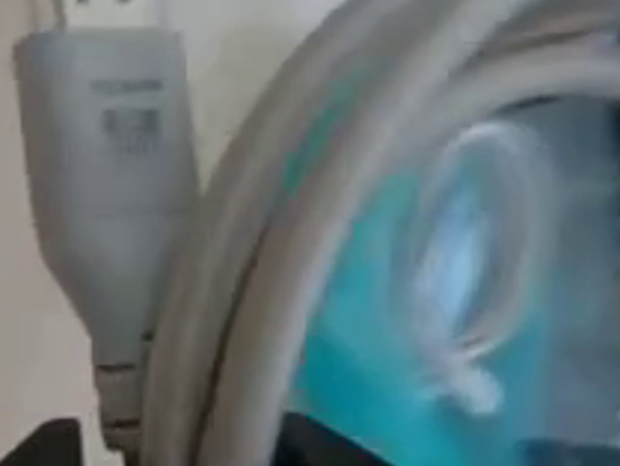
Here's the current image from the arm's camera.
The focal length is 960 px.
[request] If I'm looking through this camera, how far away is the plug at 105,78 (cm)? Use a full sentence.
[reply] In camera coordinates, the plug at 105,78 has a depth of 10.1 cm.
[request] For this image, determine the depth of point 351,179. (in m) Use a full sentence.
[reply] Relative to the camera, point 351,179 sits at a depth of 0.096 m.
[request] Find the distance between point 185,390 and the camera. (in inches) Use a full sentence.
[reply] The range from the camera to point 185,390 is 3.7 in.
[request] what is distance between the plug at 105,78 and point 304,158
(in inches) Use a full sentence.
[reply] The real-world distance between the plug at 105,78 and point 304,158 is approximately 0.9 in.
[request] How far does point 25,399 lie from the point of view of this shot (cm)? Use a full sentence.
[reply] From the viewpoint of this photo, point 25,399 is 26.0 cm away.
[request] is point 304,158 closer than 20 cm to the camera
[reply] Yes.
